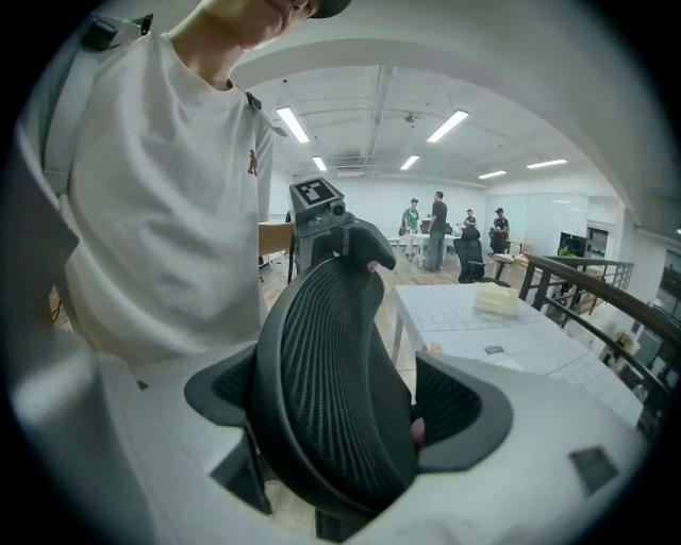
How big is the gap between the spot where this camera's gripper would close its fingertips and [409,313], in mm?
711

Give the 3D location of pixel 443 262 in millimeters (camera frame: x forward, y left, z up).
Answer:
(3983, -2789, 173)

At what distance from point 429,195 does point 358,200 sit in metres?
2.606

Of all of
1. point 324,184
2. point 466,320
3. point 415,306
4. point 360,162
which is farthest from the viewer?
point 360,162

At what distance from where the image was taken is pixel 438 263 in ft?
11.056

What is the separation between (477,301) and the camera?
2.210 ft

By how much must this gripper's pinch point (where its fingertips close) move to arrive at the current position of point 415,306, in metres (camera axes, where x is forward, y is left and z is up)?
(0.659, -0.384, -0.137)

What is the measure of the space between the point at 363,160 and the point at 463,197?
3944 mm

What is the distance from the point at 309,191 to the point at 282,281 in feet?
10.602

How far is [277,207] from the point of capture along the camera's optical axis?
468.1 centimetres

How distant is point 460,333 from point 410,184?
233.85 inches

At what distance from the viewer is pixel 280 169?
15.161 ft

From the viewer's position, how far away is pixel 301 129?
219.9cm

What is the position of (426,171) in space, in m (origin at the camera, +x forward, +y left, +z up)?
(4.886, -3.047, 3.476)

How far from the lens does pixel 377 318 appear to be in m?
1.892

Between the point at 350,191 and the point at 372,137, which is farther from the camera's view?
the point at 350,191

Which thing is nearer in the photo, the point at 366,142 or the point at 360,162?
the point at 366,142

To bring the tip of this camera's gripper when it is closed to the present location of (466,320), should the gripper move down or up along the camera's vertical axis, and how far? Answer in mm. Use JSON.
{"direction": "down", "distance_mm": 184}

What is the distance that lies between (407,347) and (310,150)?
527.1cm

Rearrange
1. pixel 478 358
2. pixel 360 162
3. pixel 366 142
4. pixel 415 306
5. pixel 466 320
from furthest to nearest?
1. pixel 360 162
2. pixel 366 142
3. pixel 415 306
4. pixel 466 320
5. pixel 478 358

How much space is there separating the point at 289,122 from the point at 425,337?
3.119 metres

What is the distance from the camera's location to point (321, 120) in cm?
275.0

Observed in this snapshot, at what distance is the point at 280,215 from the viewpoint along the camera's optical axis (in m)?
4.898

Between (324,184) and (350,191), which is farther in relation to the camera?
(350,191)

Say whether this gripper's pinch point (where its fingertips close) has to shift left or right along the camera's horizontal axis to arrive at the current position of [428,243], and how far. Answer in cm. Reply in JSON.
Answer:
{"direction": "right", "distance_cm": 198.0}

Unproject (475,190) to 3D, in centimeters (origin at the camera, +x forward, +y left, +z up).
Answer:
(471.6, -508.6, 299.2)

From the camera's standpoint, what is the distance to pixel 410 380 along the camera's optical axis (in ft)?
3.493
